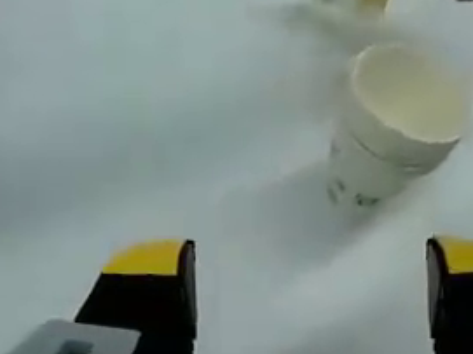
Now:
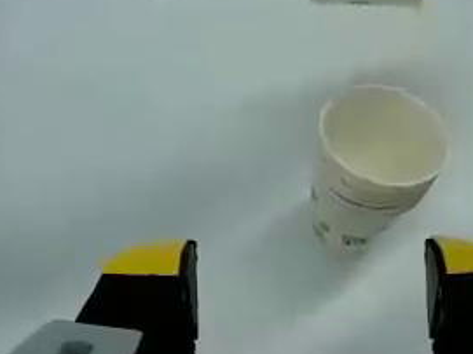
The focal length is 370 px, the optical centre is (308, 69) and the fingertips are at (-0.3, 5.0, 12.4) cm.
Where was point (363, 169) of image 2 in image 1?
[392, 119]
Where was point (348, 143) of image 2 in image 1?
[376, 95]
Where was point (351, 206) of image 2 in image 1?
[374, 160]
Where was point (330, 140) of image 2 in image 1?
[361, 89]
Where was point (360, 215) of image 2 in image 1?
[380, 172]
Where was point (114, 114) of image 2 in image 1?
[129, 56]
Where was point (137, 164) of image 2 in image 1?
[148, 108]
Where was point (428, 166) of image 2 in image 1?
[452, 127]
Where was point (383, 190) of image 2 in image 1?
[407, 145]
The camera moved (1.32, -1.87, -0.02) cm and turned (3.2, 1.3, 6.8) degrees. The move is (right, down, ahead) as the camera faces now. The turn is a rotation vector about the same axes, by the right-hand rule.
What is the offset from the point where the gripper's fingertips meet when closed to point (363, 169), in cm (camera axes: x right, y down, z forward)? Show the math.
Match in image 1: (392, 119)
Lens distortion: too large to triangulate
Depth by eye ≈ 20.3 cm
Right of the camera ≈ 3.1 cm
Down from the camera ≈ 5.7 cm
Offset = (right, down, depth) - fingertips = (3.1, 5.7, 20.3) - (-0.3, 5.0, 12.4) = (3.4, 0.7, 7.9) cm
Between the fingers? no
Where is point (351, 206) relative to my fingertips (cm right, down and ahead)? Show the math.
Match in image 1: (374, 160)
Lens distortion: too large to triangulate
Depth by eye ≈ 18.6 cm
Right of the camera ≈ 2.3 cm
Down from the camera ≈ 7.3 cm
Offset = (right, down, depth) - fingertips = (2.3, 7.3, 18.6) - (-0.3, 5.0, 12.4) = (2.6, 2.3, 6.2) cm
Between the fingers? no
